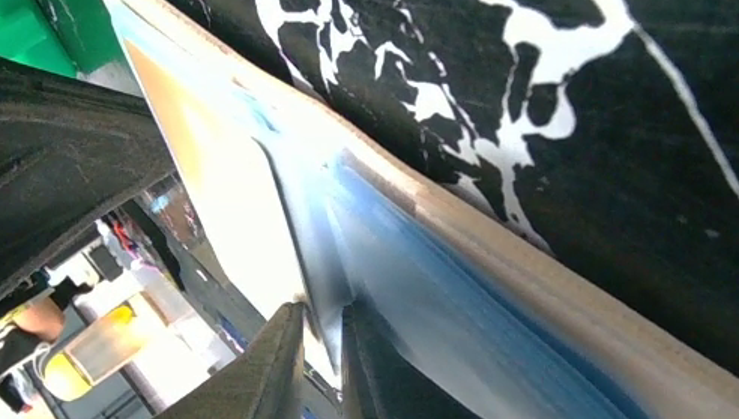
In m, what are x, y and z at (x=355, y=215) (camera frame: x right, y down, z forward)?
(-0.003, 0.001, 0.109)

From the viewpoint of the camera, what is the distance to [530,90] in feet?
0.216

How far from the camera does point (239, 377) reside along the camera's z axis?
94mm

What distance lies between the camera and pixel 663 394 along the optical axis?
0.074 meters

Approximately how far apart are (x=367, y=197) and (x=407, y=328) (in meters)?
0.028

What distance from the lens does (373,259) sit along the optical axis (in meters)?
0.112

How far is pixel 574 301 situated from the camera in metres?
0.078

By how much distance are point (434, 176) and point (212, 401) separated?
0.140ft

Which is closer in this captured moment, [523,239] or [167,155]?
[523,239]

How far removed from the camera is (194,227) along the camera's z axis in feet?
0.885

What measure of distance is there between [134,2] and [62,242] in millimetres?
64

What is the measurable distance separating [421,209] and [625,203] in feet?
0.105

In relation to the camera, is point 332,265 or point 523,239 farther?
point 332,265

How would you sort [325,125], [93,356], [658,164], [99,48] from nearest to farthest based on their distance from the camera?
[658,164] < [325,125] < [99,48] < [93,356]

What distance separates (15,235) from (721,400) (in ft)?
0.493

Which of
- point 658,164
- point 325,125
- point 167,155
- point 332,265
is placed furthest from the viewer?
point 167,155

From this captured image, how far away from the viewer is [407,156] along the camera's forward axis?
9.3cm

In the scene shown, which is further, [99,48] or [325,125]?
[99,48]

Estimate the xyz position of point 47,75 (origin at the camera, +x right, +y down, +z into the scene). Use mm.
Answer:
(-77, -32, 151)

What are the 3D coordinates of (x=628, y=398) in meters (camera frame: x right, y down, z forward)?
(0.030, 0.022, 0.078)

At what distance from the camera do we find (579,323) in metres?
0.078

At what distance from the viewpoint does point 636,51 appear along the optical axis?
0.054 meters
